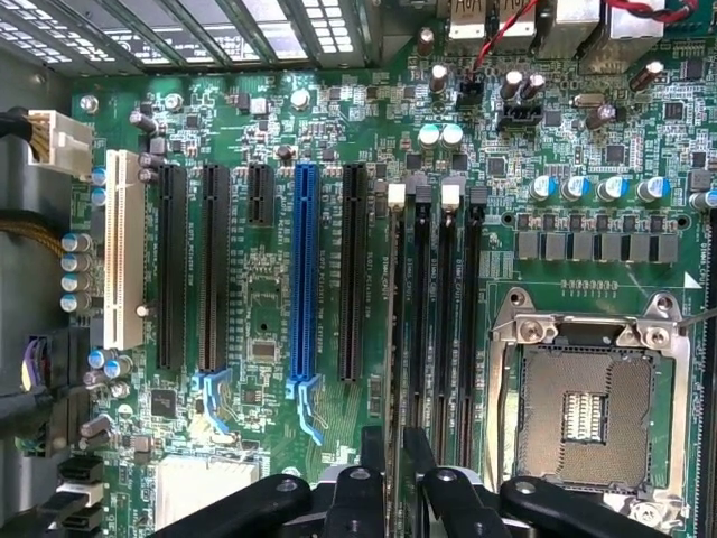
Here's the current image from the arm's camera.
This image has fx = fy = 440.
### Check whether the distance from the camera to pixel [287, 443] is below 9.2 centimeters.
Nope

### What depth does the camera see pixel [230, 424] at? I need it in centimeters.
20.0 centimeters

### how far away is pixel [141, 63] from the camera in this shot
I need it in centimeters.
19.1 centimeters

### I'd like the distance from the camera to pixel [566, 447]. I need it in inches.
7.0 inches

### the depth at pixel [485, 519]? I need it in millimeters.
80 millimeters

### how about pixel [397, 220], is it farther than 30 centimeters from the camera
Nope

